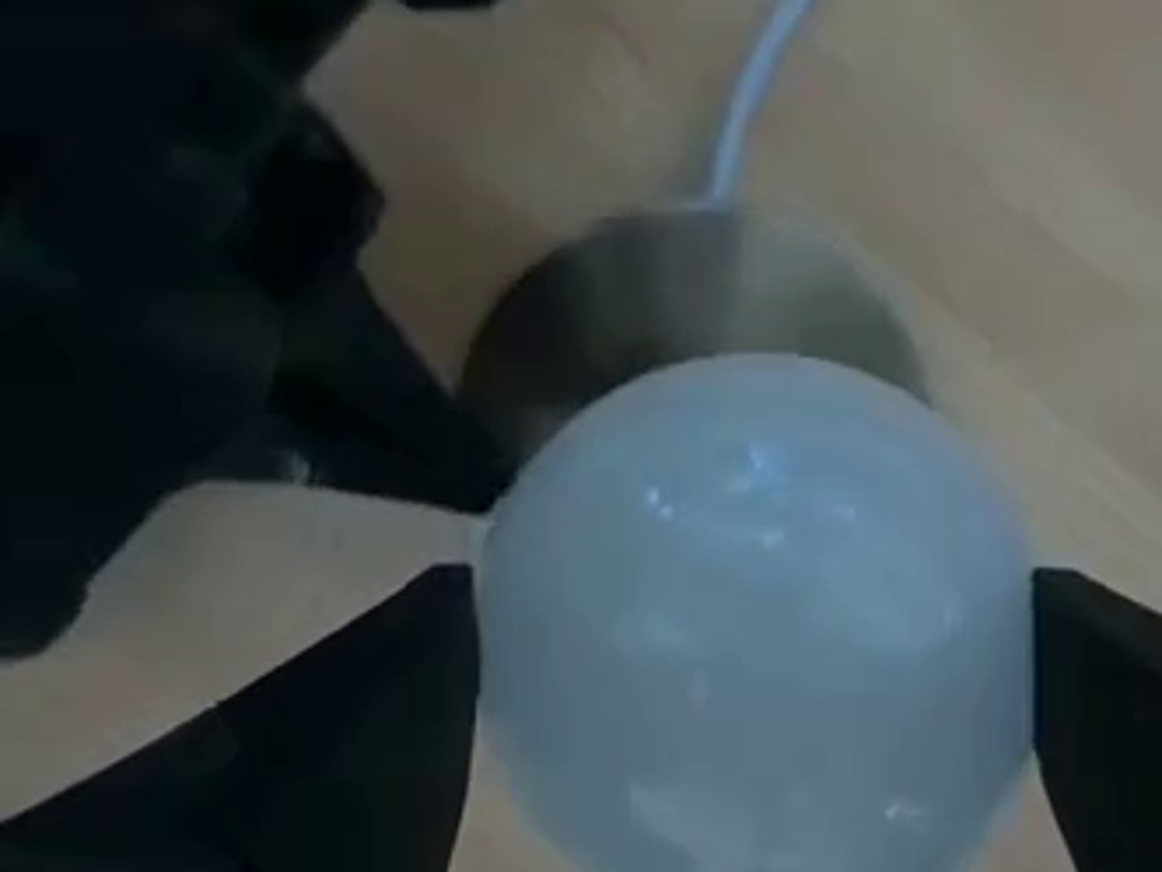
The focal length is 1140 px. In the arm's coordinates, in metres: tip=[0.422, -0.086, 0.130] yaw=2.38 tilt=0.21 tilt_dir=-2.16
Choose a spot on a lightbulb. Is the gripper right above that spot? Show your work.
Lightbulb: at (754, 639)
Spot straight below the gripper: (751, 594)
Gap right in the picture: about -0.001 m
Gap up in the picture: about -0.002 m
Picture right, in the arm's axes = (cos(yaw), sin(yaw)) = (cos(2.38), sin(2.38)) = (-0.724, 0.690)
Picture up, in the arm's axes = (-sin(yaw), cos(yaw)) = (-0.690, -0.724)
Move = gap right * picture right + gap up * picture up = -0.001 * (-0.724, 0.690) + (-0.002) * (-0.690, -0.724) = (0.002, 0.001) m
Goal = tip + move = (0.422, -0.086) + (0.002, 0.001) = (0.424, -0.085) m
Length of the move = sqrt(0.002^2 + 0.001^2) = 0.002 m
Lined up (within 0.02 m)? 0.002 < 0.02, so yes
